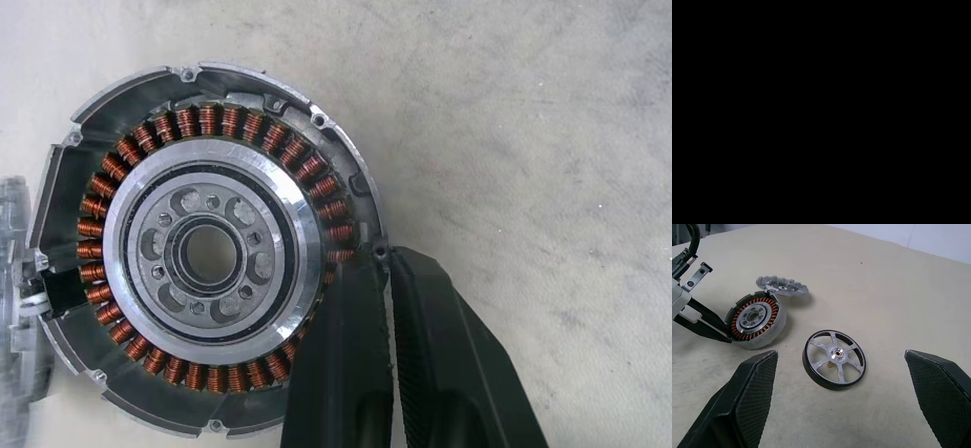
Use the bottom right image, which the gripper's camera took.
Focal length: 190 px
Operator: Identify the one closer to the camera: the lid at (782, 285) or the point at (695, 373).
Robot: The point at (695, 373)
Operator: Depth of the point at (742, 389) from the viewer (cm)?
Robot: 6.3 cm
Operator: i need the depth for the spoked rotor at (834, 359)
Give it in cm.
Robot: 24.8 cm
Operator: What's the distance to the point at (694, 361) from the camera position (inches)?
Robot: 10.0 in
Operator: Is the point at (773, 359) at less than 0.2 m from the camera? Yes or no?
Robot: Yes
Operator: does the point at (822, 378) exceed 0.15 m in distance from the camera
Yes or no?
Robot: Yes
